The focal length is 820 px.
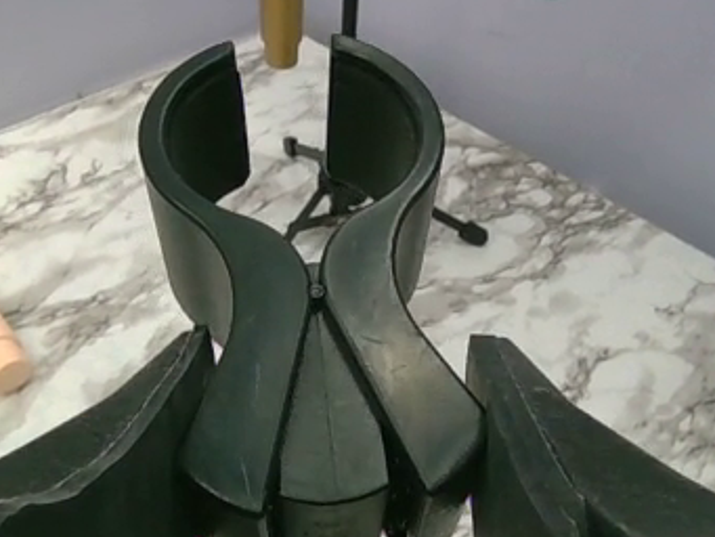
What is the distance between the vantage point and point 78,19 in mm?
725

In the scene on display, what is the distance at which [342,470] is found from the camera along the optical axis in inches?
4.60

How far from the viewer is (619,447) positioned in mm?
93

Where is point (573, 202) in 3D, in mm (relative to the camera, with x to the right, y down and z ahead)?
(183, -56, 688)

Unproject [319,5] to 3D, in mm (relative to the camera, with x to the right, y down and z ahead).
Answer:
(-41, -288, 894)

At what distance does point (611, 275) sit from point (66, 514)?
0.590 m

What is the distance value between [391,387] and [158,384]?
0.034 meters

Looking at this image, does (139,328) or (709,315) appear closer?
(139,328)

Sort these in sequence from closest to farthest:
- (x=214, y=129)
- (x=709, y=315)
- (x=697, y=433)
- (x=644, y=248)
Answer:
1. (x=214, y=129)
2. (x=697, y=433)
3. (x=709, y=315)
4. (x=644, y=248)

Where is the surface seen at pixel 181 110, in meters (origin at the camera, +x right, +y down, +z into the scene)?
(-0.034, -0.030, 0.158)

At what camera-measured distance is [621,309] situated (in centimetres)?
59.5

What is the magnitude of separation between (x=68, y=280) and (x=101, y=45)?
0.276m

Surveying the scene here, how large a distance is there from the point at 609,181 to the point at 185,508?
675 mm

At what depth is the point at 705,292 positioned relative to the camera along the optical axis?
61.4 cm

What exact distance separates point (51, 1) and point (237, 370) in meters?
0.667

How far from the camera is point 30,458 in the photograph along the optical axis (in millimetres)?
92

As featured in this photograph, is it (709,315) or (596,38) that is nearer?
(709,315)

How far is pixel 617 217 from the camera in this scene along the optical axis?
2.220 feet

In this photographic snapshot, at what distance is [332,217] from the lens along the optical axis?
2.041ft

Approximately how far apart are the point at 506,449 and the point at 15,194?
0.626 m

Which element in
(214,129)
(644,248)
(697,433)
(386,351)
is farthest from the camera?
(644,248)

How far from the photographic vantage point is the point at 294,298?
133mm

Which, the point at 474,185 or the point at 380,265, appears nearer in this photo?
the point at 380,265
